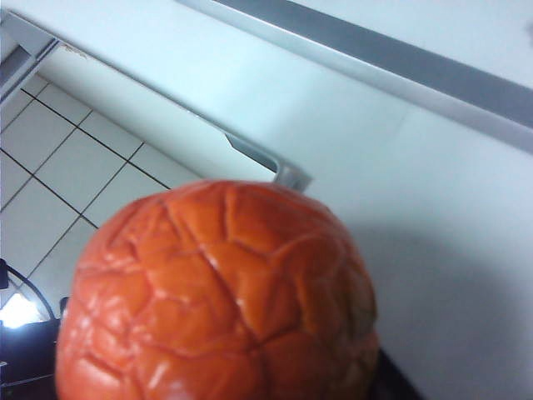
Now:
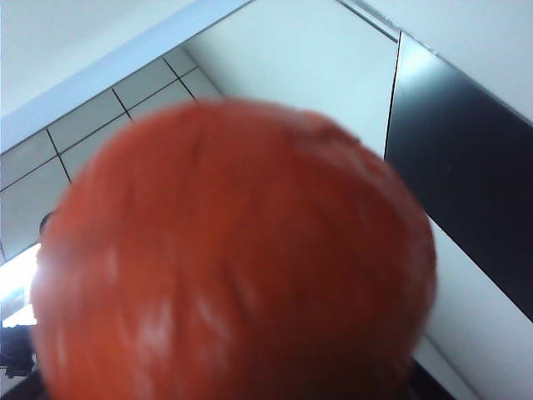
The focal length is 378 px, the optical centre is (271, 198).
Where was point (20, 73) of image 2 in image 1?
out of view
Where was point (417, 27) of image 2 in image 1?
[69, 27]
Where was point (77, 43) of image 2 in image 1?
out of view
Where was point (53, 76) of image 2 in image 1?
out of view
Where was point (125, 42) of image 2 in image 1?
out of view
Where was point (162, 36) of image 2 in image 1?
out of view
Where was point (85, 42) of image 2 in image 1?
out of view
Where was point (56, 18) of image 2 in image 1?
out of view
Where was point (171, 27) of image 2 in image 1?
out of view
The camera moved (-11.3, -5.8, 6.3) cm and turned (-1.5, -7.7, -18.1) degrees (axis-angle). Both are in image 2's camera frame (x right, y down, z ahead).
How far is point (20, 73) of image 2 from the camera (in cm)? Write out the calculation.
Match in image 1: out of view, so can't triangulate
Estimated depth ≈ 20.1 cm
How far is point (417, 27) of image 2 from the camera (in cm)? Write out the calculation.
Match in image 1: (69, 27)
Lens distortion: small
Corrected for the turn = (69, 27) rotated by (1.5, 7.7, 18.1) degrees = (188, -21)
Parallax in x = 188 - 417 = -229 px
Pixels from centre = 188 - 271 = -83 px
Depth = (focal length · move right - pixels from centre · move ahead) / parallax = (378 · (-11.3) - (-83) · 6.3) / (-229) = (-4271.4 - (-522.9)) / (-229) = -3748.5 / (-229) = 16.4 cm
